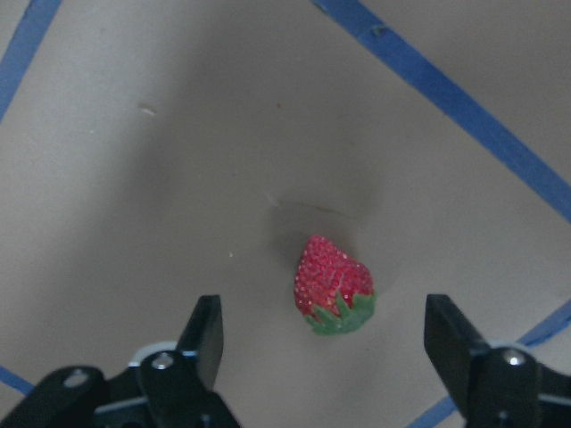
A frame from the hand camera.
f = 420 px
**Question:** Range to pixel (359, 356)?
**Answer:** 19.2 centimeters

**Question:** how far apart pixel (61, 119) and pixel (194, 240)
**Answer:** 7.0 centimeters

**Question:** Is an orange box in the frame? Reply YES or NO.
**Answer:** NO

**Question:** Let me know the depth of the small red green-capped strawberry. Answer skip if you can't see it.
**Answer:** 16.0 centimeters

